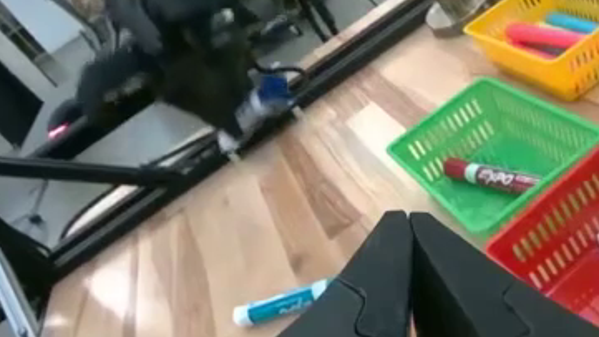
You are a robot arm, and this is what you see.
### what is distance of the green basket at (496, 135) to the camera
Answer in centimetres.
Approximately 46.4 cm

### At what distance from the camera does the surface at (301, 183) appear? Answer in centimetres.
Approximately 60.3 cm

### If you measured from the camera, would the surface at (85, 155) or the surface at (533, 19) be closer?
The surface at (533, 19)

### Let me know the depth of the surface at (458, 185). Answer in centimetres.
Approximately 45.1 cm

